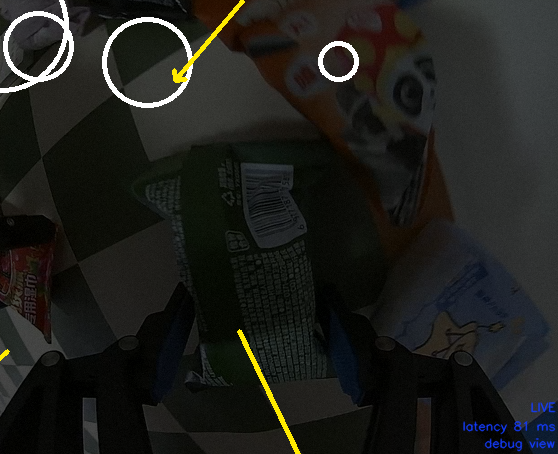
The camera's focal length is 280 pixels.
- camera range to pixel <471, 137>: 92 mm
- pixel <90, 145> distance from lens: 107 mm
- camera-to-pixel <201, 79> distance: 98 mm
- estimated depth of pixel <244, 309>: 90 mm
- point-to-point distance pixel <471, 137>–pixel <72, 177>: 187 mm
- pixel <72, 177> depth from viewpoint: 111 mm
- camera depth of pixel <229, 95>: 98 mm
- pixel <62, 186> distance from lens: 113 mm
